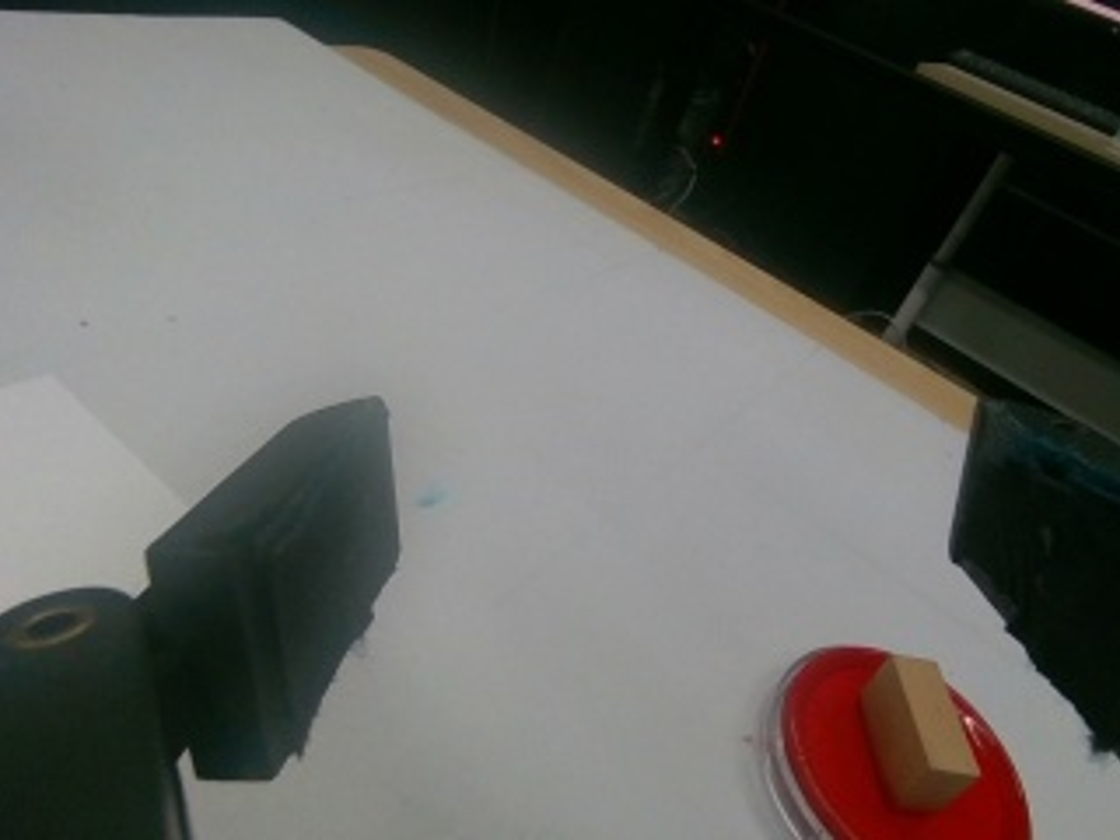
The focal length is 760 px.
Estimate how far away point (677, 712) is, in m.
0.227
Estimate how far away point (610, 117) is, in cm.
161.3
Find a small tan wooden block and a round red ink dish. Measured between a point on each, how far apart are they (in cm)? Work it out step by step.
Small tan wooden block: pixel (911, 719), depth ≈ 20.3 cm
Round red ink dish: pixel (824, 782), depth ≈ 20.7 cm
Gap across the image ≈ 2.9 cm
Depth gap = 20.7 - 20.3 = 0.4 cm
Straight-line distance = sqrt(gap across the image^2 + depth gap^2) = sqrt(2.9^2 + 0.4^2) = 2.9 cm
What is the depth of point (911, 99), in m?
1.036
